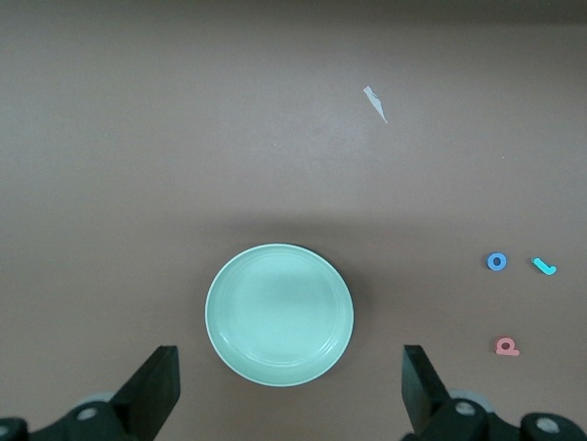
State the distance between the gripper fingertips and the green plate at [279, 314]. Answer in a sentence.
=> The green plate at [279, 314] is 0.370 metres away.
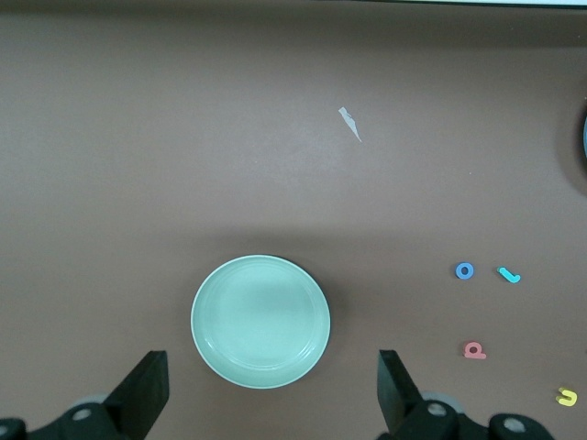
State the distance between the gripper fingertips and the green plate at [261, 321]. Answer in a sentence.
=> The green plate at [261, 321] is 0.370 metres away.
